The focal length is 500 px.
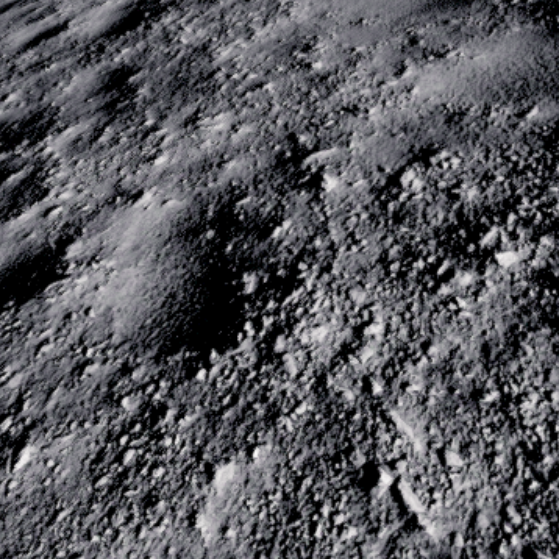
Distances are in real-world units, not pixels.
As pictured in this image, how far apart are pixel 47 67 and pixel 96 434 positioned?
13.6ft

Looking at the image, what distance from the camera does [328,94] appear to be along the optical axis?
3.15 metres

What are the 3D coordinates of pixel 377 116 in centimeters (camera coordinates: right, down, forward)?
(48, -81, 287)

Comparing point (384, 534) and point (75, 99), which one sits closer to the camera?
point (384, 534)

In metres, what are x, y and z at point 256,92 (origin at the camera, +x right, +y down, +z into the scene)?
(-0.17, -1.12, 3.35)

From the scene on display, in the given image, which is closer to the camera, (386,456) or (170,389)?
(386,456)

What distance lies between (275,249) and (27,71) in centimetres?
383

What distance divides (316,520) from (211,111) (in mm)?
2653

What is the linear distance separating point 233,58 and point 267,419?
9.99ft

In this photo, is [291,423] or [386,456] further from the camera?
[291,423]

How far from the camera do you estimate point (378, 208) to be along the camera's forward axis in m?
2.29

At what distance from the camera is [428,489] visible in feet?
4.39

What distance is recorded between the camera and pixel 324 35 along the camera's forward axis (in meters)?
3.82

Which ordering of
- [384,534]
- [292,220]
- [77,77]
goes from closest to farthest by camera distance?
[384,534], [292,220], [77,77]

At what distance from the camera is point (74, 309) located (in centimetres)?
210

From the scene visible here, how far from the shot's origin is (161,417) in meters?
1.62

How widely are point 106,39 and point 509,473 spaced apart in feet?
16.2

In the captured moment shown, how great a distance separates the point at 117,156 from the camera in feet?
10.1

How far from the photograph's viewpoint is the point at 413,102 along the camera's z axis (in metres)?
2.91

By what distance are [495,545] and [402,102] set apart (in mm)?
2319

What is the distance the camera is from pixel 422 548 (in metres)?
1.22

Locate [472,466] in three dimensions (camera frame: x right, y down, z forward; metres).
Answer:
(0.52, 0.52, 1.37)

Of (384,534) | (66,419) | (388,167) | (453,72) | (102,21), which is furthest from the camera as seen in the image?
(102,21)
